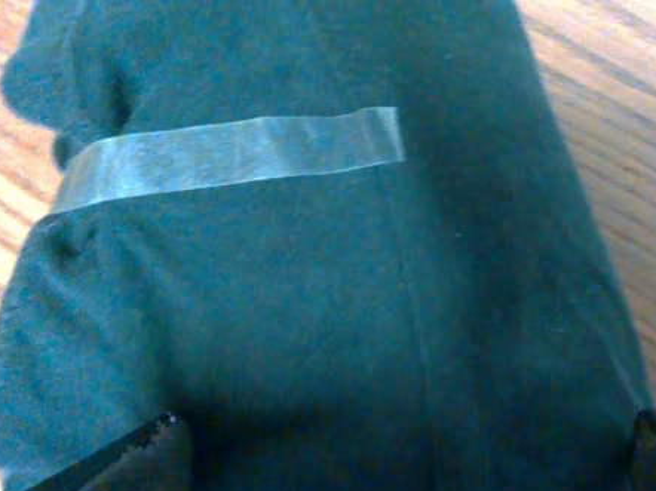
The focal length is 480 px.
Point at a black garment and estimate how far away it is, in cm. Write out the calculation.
Position in the image: (368, 316)
Edge pixels: (17, 266), (610, 266)
Size in pixels = 610 − 17 = 593 px
True size ≈ 14.4 cm
Depth = focal length × true size / size in pixels = 480 × 14.4 / 593 = 11.7 cm
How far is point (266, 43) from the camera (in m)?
0.127
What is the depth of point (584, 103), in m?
0.143
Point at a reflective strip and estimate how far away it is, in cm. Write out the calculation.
Position in the image: (269, 147)
Edge pixels: (64, 177), (397, 129)
Size in pixels = √((397 − 64)² + (177 − 129)²) = 336 px
True size ≈ 8.6 cm
Depth = focal length × true size / size in pixels = 480 × 8.6 / 336 = 12.3 cm
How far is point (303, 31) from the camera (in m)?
0.129
